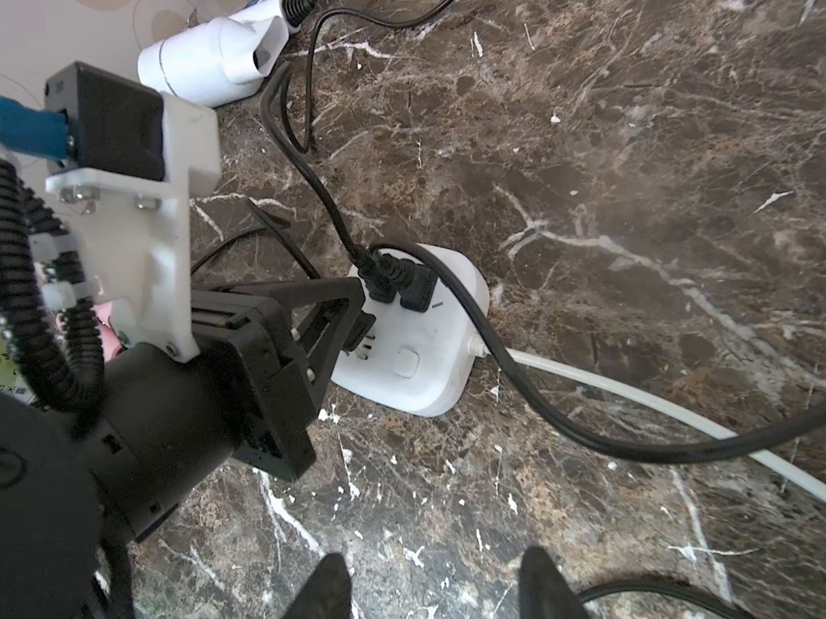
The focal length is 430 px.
The fingertips would draw level with the white socket block located at <406, 370> after a forward move of 15.5 centimetres.
To center on the white socket block located at <406, 370>, the arm must translate left.
